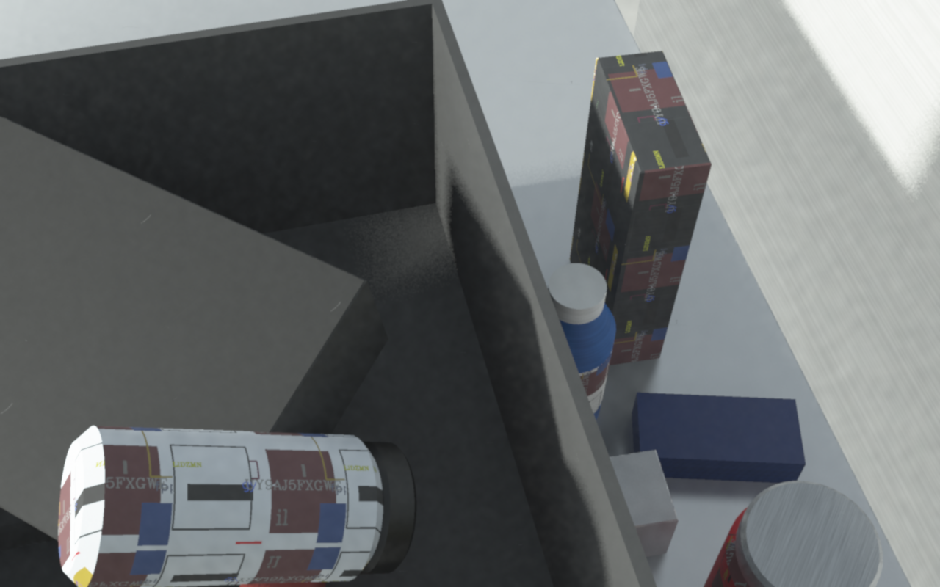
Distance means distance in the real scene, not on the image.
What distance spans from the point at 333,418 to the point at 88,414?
10.8 centimetres

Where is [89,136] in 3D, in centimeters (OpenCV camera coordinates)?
(-21.8, -9.1, 62.8)

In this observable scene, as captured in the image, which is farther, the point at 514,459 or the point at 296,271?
the point at 514,459

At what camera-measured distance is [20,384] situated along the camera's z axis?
466mm

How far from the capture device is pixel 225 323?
1.544ft

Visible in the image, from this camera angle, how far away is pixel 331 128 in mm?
669

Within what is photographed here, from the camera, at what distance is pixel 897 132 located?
87.6 cm

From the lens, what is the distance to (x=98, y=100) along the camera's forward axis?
609 mm

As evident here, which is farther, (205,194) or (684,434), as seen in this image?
(205,194)

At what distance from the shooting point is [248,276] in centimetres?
48.0

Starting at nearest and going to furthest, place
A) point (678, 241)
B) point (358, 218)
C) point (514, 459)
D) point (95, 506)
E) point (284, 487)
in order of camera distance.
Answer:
point (95, 506)
point (284, 487)
point (678, 241)
point (514, 459)
point (358, 218)

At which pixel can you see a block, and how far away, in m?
[720,436], 0.615 m

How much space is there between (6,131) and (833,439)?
48.0 cm

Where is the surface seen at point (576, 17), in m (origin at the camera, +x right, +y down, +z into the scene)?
(0.085, -0.221, 0.873)

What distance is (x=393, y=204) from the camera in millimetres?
737

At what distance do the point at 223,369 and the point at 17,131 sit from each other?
17.2cm

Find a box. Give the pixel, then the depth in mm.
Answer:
[638,197], 547 mm

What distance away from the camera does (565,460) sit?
49.4 centimetres

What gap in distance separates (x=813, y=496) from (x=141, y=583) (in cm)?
27.9
